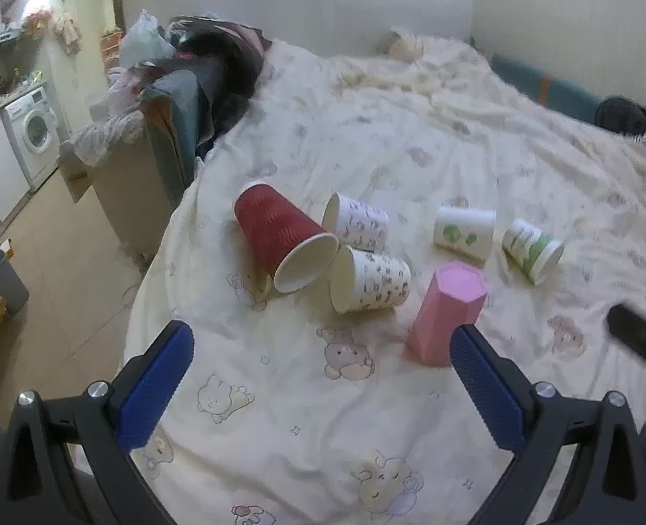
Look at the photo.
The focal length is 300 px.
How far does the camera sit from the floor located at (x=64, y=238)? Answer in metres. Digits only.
1.185
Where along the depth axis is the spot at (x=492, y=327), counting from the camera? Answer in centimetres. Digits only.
31.3
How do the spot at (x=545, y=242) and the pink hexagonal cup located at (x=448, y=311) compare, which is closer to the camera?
pink hexagonal cup located at (x=448, y=311)
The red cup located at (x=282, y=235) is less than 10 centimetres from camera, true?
no
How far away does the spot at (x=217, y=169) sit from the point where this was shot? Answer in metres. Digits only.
0.473
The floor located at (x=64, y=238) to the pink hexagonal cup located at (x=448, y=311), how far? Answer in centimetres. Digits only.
177.8
